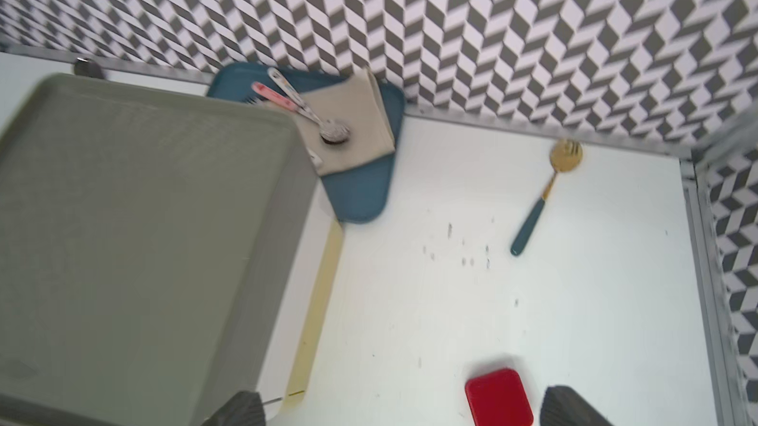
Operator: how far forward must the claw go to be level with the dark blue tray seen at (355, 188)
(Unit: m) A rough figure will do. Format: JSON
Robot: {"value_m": 0.36}
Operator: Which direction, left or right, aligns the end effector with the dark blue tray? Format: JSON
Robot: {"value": "left"}
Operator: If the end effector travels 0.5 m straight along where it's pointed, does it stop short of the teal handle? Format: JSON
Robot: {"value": false}
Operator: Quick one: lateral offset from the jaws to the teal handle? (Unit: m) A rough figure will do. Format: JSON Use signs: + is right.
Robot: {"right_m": 0.19}
